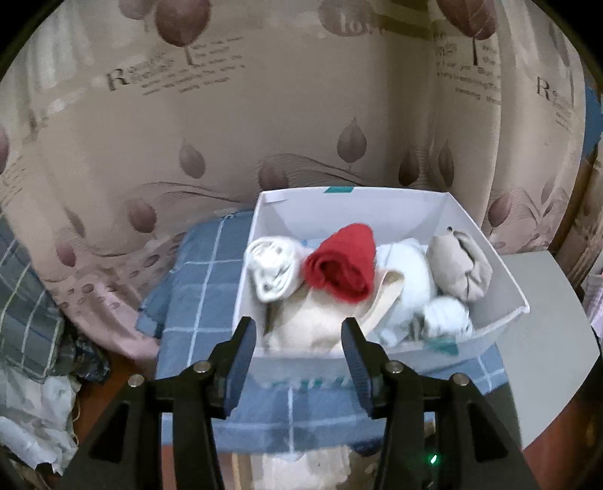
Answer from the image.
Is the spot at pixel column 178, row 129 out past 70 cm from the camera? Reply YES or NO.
NO
